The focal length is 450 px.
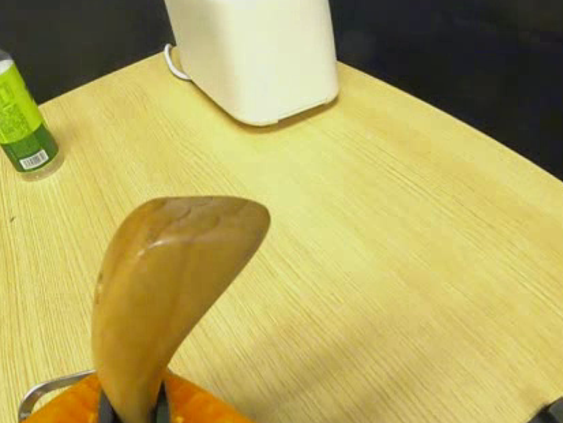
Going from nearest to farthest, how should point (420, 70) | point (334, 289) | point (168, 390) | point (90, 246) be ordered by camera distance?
point (168, 390) < point (334, 289) < point (90, 246) < point (420, 70)

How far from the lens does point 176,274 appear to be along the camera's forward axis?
91 millimetres

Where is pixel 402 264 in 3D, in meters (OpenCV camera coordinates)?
(0.088, 0.042, 0.301)

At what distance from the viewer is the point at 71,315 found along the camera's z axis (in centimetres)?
29.0

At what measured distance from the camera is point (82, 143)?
47.6 centimetres

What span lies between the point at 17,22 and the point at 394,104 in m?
0.54

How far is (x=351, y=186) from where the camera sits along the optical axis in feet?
1.21

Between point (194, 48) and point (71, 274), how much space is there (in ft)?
1.01

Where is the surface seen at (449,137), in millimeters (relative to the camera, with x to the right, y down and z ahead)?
(168, -75, 398)

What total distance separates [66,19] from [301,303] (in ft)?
1.91

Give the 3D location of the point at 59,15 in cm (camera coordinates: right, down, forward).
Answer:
(-31.6, -34.2, 53.6)

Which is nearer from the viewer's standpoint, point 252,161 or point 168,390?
point 168,390

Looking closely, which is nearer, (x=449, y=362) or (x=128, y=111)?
(x=449, y=362)

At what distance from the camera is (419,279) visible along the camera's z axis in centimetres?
29.0

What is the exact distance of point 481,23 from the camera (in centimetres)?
57.3

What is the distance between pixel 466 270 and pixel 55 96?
25.41 inches

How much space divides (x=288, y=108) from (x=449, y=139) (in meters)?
0.16

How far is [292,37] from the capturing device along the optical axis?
14.65 inches

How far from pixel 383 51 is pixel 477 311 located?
0.64 m

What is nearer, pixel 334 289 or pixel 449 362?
pixel 449 362

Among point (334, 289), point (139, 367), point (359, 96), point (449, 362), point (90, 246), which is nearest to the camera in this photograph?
point (139, 367)

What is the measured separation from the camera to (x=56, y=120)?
1.745 ft

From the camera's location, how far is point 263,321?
0.28m
